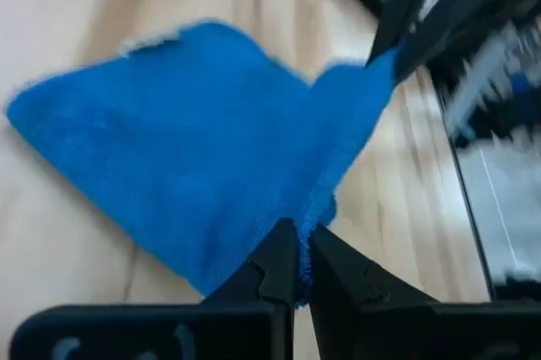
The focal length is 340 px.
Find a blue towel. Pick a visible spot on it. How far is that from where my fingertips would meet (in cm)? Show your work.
Where the fingertips would meet: at (299, 233), depth ≈ 11.0 cm
Blue towel: at (207, 147), depth ≈ 16.3 cm
Ahead = object depth - fingertip depth = 16.3 - 11.0 = 5.3 cm
Right of the fingertips ≈ -3.9 cm
Down from the fingertips ≈ -3.2 cm
Total distance = sqrt(ahead^2 + right^2 + down^2) = sqrt(5.3^2 + (-3.9)^2 + (-3.2)^2) = 7.3 cm
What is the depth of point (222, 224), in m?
0.145
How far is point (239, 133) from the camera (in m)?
0.178
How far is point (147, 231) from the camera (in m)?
0.132
